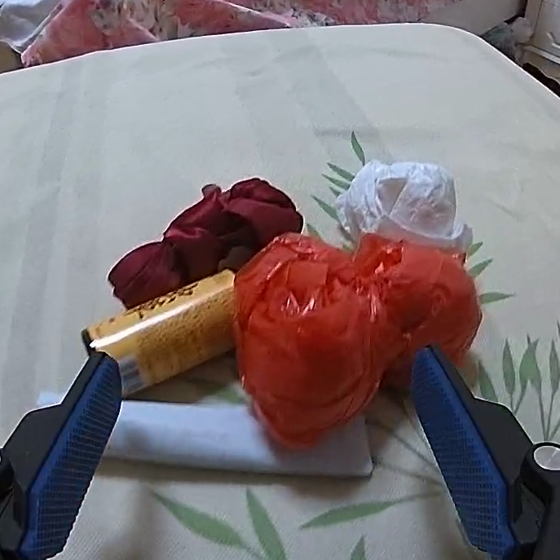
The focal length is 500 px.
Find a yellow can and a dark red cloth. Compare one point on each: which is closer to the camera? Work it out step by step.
Yellow can: pixel (169, 329), depth ≈ 13.8 cm
Dark red cloth: pixel (210, 235), depth ≈ 16.2 cm
Comparison: 13.8 < 16.2
Closer: yellow can
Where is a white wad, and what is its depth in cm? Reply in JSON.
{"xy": [402, 195], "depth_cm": 16.2}
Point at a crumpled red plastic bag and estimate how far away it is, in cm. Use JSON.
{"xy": [341, 337], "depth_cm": 11.3}
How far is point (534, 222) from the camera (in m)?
0.199
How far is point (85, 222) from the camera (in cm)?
20.0
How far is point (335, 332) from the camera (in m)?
0.112
